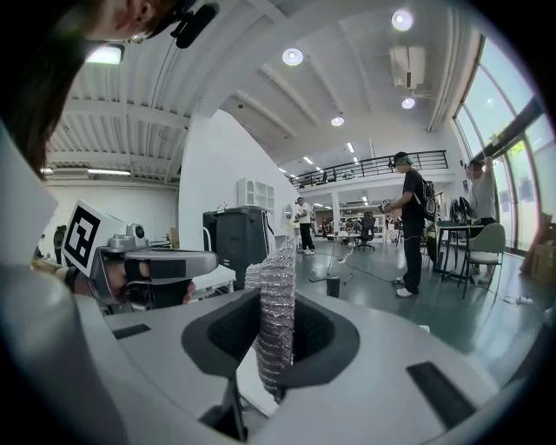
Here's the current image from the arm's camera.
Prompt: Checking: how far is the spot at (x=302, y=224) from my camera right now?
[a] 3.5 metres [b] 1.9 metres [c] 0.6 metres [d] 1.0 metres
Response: a

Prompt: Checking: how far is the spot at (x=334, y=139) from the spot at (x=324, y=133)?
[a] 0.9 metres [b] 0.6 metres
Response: b

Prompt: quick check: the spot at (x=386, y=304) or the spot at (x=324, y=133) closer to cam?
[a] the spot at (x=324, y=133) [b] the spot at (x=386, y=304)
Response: b

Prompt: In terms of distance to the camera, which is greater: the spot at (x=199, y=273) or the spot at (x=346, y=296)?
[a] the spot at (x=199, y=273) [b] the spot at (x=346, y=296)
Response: b

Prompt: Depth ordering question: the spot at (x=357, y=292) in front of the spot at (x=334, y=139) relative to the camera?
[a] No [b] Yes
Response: b

